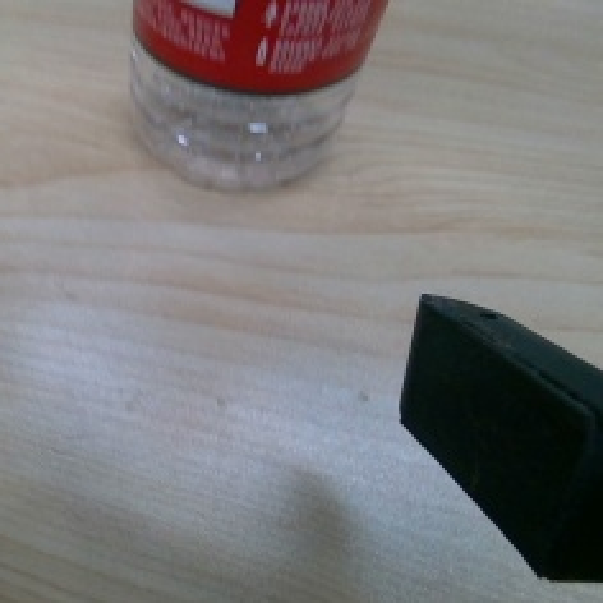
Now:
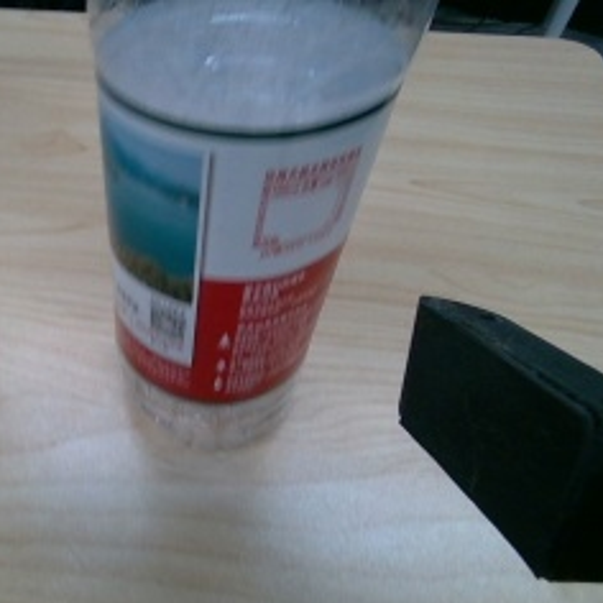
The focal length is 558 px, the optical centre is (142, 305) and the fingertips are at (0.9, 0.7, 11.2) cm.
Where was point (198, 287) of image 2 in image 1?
out of view
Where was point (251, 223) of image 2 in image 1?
out of view
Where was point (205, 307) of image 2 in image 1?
out of view
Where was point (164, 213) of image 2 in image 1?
out of view
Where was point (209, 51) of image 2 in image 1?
out of view
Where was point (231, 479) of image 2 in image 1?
[256, 224]
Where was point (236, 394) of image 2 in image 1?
[281, 81]
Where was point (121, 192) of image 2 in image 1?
out of view
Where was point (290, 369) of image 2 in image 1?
[352, 56]
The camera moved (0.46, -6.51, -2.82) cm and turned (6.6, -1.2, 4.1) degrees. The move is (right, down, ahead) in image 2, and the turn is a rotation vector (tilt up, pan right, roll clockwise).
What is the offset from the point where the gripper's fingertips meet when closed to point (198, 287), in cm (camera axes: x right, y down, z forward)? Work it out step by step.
In image 1: out of view, so can't triangulate
Depth ≈ 13.3 cm
Right of the camera = (x − centre x) × depth / focal length = (198 − 142) × 13.3 / 558 = 1.3 cm
Down from the camera = (y − centre y) × depth / focal length = (287 − 305) × 13.3 / 558 = -0.4 cm
From the fingertips = (right, down, depth) − fingertips = (1.3, -0.4, 13.3) − (0.9, 0.7, 11.2) = (0.4, -1.1, 2.1) cm
Is that point where the fingertips would close? no
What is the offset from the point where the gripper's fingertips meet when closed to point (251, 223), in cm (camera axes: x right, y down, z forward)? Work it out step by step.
In image 1: out of view, so can't triangulate
Depth ≈ 11.9 cm
Right of the camera = (x − centre x) × depth / focal length = (251 − 142) × 11.9 / 558 = 2.3 cm
Down from the camera = (y − centre y) × depth / focal length = (223 − 305) × 11.9 / 558 = -1.7 cm
From the fingertips = (right, down, depth) − fingertips = (2.3, -1.7, 11.9) − (0.9, 0.7, 11.2) = (1.4, -2.4, 0.7) cm
Is that point where the fingertips would close? no
